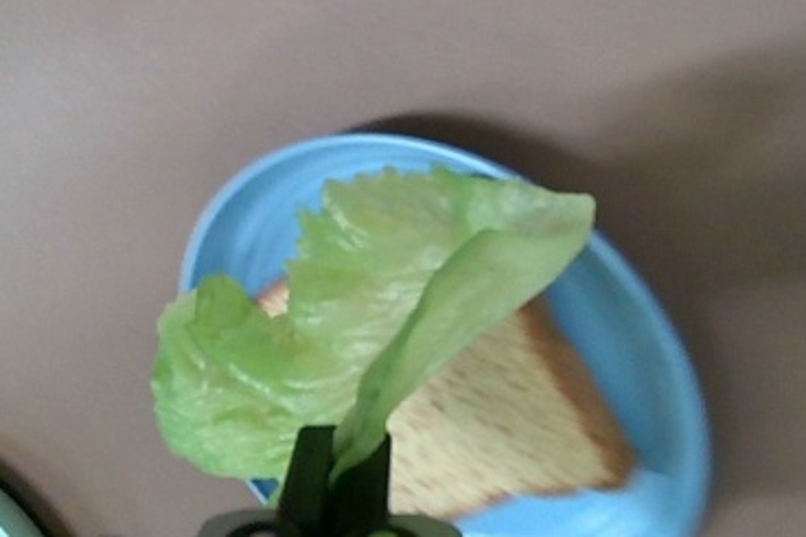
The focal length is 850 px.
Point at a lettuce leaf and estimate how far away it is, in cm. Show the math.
Location: (410, 261)
Edge pixels: (176, 451), (526, 182)
Span in pixels = √((526 - 176)² + (451 - 182)²) = 441 px
True span ≈ 9.5 cm
Depth = focal length · true span / span in pixels = 850 · 9.5 / 441 = 18.3 cm
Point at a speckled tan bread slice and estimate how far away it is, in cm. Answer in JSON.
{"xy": [513, 421], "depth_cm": 27.4}
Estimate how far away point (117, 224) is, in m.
0.377
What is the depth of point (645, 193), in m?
0.266
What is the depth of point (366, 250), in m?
0.177
